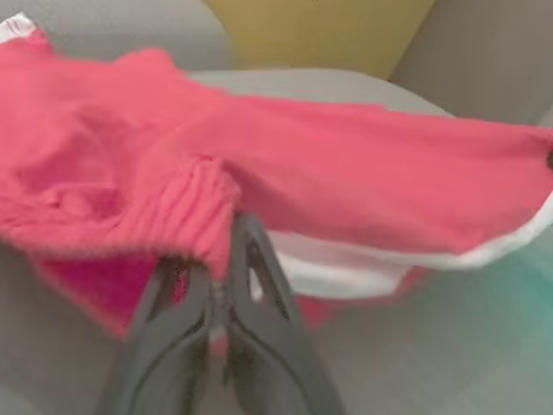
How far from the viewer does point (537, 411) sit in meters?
0.265

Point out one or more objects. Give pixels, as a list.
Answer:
- red shorts (118, 135)

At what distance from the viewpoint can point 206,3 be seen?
0.703 metres

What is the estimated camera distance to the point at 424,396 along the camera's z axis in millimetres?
239

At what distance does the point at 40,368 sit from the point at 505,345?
0.220 meters

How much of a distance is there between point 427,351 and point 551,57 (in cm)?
69.3

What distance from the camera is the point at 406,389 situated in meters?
0.237

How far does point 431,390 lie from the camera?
0.244m

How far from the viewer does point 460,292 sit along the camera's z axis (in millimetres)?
319

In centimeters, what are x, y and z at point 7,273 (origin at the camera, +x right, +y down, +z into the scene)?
(-9.1, 2.2, 19.2)

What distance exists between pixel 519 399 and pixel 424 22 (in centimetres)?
73.2

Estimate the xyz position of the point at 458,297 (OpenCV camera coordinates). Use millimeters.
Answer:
(92, 46, 314)

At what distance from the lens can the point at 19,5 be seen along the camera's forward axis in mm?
457

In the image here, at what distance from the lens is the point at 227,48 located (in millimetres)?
705
